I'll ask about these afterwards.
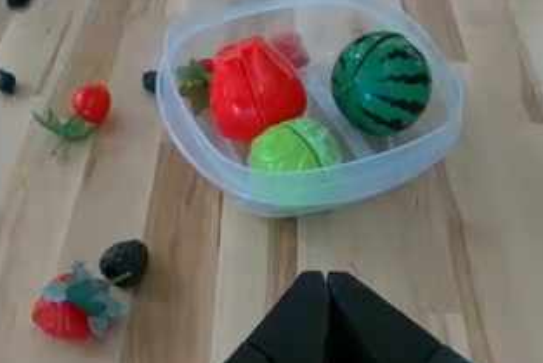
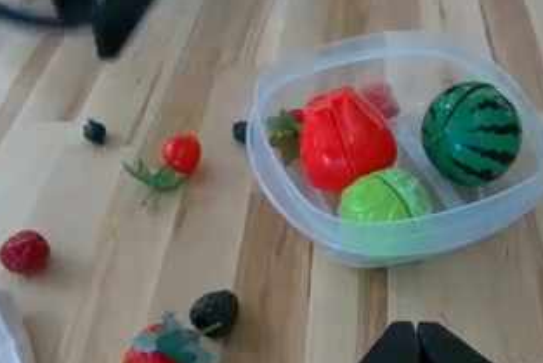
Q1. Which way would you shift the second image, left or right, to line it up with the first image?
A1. left

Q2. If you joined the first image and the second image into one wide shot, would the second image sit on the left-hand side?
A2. yes

